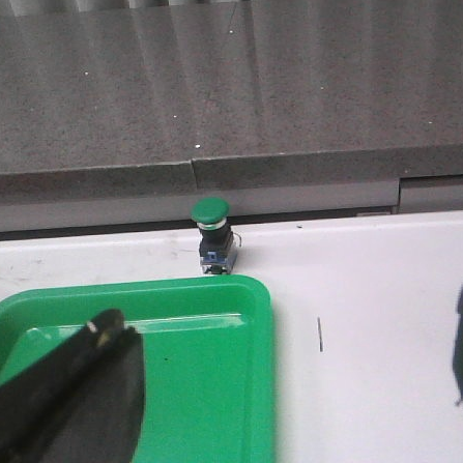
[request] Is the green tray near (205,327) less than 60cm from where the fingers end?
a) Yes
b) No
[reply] a)
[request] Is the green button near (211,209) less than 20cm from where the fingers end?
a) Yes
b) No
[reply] b)
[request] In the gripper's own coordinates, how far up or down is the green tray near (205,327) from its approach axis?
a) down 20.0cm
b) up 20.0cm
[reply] a)
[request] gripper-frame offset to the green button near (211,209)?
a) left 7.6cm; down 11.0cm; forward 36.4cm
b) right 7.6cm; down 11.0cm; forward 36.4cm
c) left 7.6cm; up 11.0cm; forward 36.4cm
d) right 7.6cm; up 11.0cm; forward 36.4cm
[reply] a)
